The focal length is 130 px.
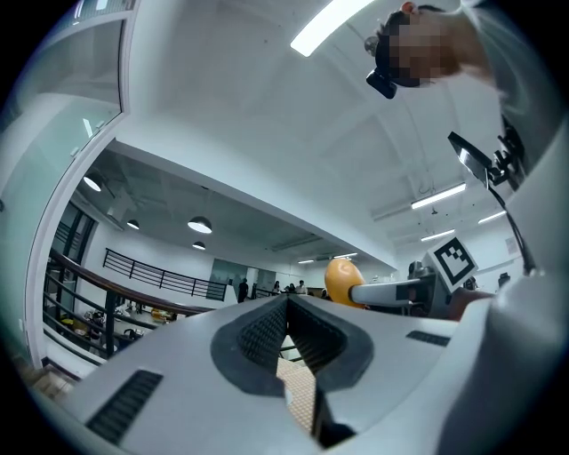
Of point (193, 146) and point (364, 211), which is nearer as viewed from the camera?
point (193, 146)

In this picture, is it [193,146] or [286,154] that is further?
[286,154]

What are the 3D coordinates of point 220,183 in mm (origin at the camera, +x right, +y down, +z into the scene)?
(-646, -451, 1243)

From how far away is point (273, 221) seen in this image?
16.478ft

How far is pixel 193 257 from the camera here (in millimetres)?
5538

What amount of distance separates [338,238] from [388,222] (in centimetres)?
319.0

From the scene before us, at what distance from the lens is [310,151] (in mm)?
2434

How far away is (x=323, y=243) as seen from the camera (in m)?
5.985

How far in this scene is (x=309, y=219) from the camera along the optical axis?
1857 millimetres

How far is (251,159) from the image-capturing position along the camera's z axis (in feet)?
5.149

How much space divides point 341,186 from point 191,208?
510.5 centimetres

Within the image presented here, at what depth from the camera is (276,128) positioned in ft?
6.744

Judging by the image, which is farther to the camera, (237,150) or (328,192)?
(328,192)

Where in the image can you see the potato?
(341, 277)

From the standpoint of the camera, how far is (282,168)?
186.9 centimetres

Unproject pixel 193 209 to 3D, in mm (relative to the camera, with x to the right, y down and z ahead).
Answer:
(-3449, -711, 4512)

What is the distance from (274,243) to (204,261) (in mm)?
3634

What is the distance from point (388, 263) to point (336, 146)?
4.039 m
